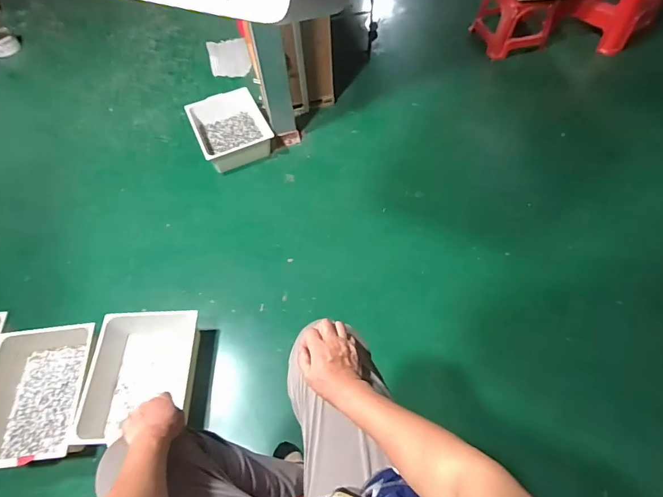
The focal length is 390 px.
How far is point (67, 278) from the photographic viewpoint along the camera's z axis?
139.7 cm

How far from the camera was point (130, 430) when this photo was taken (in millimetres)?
579

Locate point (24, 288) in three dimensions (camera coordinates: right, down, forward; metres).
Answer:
(-1.128, 0.147, 1.417)

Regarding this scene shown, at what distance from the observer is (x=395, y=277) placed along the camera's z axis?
1409 mm

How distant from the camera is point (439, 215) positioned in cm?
146.9

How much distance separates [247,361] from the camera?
1.278 metres

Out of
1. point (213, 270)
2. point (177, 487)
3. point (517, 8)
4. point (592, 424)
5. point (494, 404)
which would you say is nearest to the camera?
point (177, 487)

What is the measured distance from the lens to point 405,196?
152.3 centimetres

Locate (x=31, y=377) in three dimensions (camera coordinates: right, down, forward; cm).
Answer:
(-90.8, 38.9, 117.0)

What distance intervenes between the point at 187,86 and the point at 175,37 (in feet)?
0.929

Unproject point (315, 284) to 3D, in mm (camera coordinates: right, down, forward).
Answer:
(-58, 127, 1368)

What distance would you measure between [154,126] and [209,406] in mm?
1380

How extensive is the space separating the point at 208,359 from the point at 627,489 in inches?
46.68

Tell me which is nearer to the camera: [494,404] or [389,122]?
[494,404]

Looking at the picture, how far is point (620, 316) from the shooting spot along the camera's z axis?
46.28 inches

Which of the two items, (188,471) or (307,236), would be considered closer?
(188,471)

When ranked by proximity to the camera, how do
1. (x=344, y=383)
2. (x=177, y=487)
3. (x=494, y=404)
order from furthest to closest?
(x=494, y=404) > (x=177, y=487) > (x=344, y=383)

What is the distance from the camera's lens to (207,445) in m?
0.643

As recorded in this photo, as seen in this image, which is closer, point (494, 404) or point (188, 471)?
point (188, 471)

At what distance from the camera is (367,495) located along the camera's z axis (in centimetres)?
50.4

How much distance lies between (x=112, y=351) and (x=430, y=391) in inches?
40.15

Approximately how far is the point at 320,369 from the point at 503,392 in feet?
2.985

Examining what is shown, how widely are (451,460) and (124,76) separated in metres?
2.431
